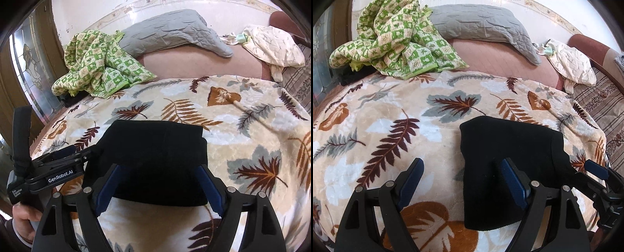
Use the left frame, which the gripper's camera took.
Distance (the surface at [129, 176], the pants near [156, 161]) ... 4.5 cm
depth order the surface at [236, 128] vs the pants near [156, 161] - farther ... the surface at [236, 128]
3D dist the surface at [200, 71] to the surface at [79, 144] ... 58.2 cm
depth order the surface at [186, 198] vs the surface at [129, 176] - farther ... the surface at [129, 176]
